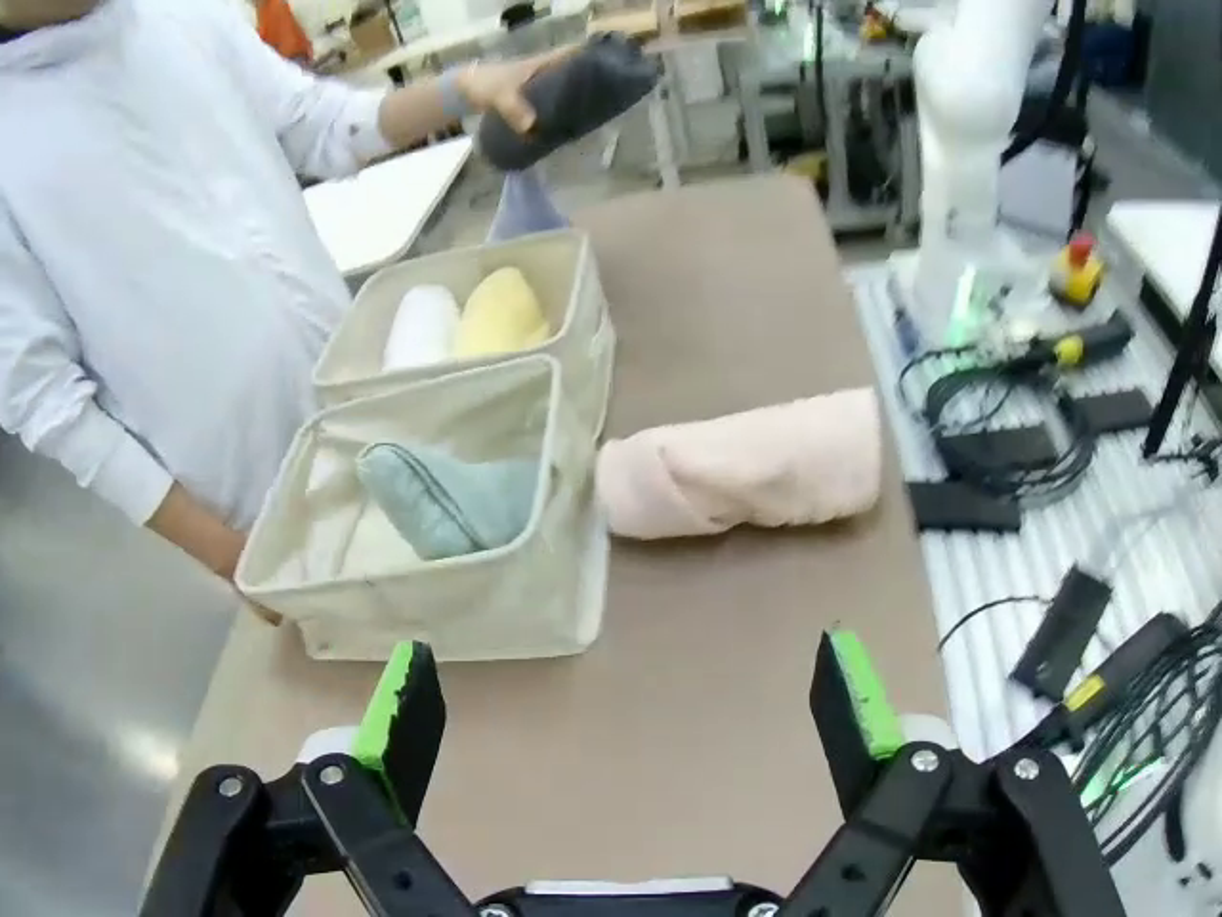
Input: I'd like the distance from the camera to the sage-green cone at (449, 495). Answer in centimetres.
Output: approximately 48.2 centimetres
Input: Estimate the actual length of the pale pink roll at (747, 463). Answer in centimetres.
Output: approximately 23.8 centimetres
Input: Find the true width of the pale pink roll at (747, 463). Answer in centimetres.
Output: approximately 9.1 centimetres
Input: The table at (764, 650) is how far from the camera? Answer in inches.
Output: approximately 20.0 inches
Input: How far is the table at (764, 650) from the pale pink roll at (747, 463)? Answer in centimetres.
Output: approximately 14.6 centimetres
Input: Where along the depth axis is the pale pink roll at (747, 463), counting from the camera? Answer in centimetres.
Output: approximately 53.5 centimetres
